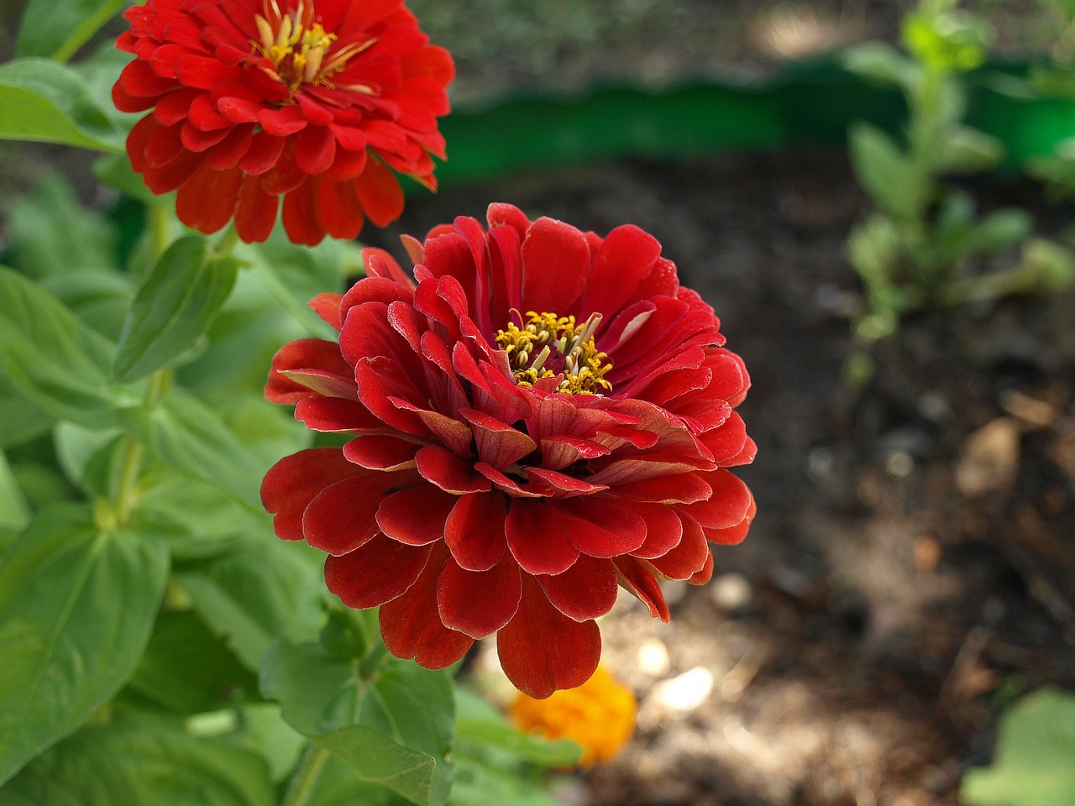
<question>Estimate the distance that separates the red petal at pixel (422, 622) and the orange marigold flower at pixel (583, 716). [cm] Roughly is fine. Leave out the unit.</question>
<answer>20</answer>
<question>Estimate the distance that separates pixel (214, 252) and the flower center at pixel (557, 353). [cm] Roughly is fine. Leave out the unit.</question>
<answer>9</answer>
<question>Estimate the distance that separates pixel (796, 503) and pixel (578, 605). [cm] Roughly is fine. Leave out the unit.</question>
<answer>38</answer>
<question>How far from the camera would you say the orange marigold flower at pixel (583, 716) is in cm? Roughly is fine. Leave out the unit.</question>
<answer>47</answer>
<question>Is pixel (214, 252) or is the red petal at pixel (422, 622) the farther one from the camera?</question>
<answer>pixel (214, 252)</answer>
